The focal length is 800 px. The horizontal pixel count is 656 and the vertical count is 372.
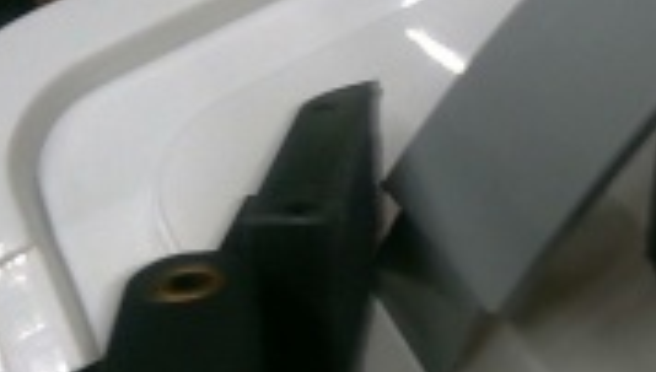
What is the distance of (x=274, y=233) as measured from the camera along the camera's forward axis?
73 millimetres

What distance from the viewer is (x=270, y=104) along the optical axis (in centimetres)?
14.2

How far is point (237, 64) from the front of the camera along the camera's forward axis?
0.152m

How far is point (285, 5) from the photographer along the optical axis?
158mm

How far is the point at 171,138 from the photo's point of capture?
14.3cm

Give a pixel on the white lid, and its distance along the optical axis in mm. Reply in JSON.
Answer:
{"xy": [215, 46], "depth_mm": 156}

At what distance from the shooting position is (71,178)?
12.3 centimetres

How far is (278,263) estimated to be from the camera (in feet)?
0.242
